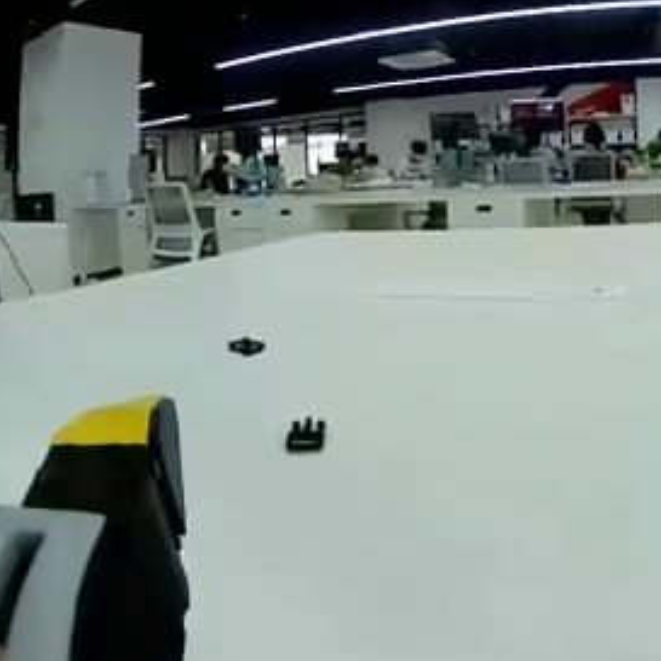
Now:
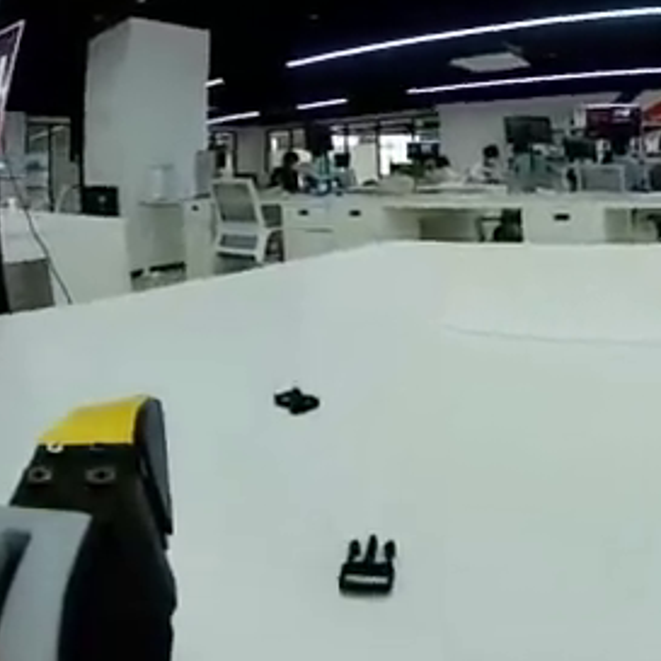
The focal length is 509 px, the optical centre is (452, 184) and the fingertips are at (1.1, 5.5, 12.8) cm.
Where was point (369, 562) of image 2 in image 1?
[307, 436]
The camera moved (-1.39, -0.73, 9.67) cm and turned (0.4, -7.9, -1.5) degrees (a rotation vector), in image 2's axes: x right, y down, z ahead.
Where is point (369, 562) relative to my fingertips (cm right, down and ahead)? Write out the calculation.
Match in image 1: (307, 436)
Lens distortion: too large to triangulate
Estimated depth ≈ 15.6 cm
Right of the camera ≈ -3.3 cm
Down from the camera ≈ 14.7 cm
Offset = (right, down, depth) − fingertips = (-3.3, 14.7, 15.6) − (1.1, 5.5, 12.8) = (-4.4, 9.2, 2.8) cm
If I closed now, would that point be between the fingertips? no
